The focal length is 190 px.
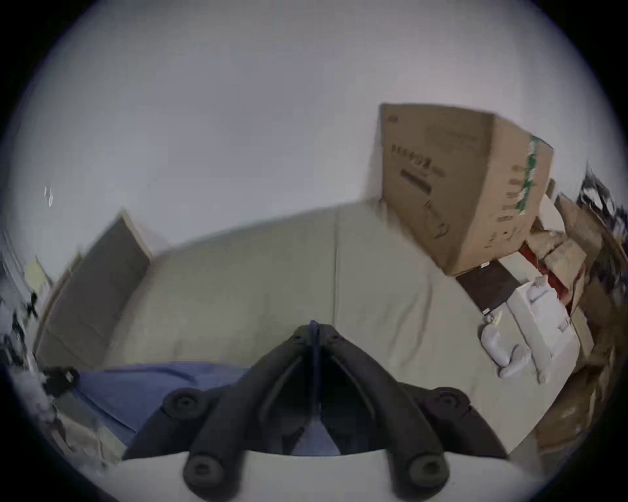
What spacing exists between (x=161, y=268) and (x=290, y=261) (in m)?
0.84

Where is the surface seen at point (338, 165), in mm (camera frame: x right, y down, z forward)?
(116, -414, 833)

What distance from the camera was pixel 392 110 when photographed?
58.7cm

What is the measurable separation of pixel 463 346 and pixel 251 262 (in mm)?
791

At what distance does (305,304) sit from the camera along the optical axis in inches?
21.39

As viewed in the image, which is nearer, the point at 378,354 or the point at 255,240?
the point at 378,354

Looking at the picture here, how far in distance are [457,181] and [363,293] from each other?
43.2 cm

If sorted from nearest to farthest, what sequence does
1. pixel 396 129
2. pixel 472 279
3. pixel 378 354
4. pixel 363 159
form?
pixel 378 354 → pixel 472 279 → pixel 396 129 → pixel 363 159

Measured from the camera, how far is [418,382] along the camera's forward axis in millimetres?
311

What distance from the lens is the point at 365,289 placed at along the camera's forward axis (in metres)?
0.55

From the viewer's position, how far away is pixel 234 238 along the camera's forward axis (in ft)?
3.04

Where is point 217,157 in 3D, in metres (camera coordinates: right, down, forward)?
(-0.449, -0.435, 0.716)

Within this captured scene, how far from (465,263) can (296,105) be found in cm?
89.0

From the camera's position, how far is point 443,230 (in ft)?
1.68

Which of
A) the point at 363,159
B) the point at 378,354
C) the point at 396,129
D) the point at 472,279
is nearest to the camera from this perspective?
the point at 378,354

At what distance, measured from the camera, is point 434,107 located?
0.36 metres

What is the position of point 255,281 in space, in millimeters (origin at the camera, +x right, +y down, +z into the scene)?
(-216, 110, 656)

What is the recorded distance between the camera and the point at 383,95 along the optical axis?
0.62 m

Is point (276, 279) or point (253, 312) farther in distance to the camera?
point (276, 279)

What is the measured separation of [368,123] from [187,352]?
45.89 inches

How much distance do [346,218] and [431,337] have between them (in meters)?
0.64

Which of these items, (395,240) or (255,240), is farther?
(255,240)

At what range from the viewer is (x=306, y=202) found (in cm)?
93.4
